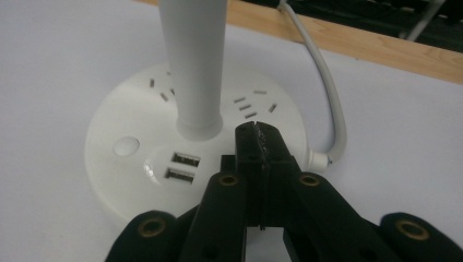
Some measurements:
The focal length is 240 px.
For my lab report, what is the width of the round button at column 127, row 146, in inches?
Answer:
roughly 0.4 in
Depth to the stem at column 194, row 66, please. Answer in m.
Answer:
roughly 0.088 m
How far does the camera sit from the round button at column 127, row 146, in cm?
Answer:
roughly 11.6 cm
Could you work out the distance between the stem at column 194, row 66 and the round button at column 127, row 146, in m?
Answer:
roughly 0.057 m
